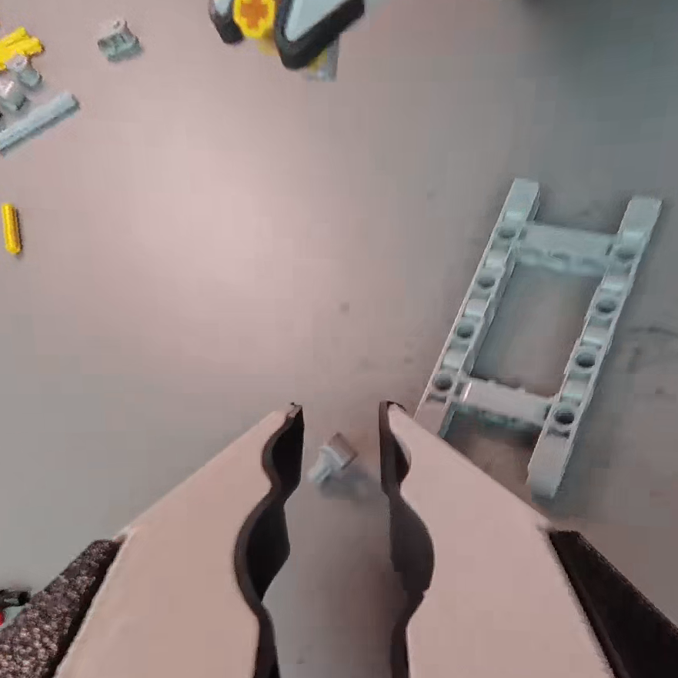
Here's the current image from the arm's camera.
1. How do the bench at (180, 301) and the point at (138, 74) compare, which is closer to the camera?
bench at (180, 301)
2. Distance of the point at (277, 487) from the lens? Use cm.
10.5
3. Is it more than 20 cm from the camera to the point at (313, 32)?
no
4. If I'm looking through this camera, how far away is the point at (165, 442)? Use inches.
7.5
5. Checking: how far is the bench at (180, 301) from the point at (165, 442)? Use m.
0.051
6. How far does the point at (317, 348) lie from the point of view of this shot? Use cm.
19.2
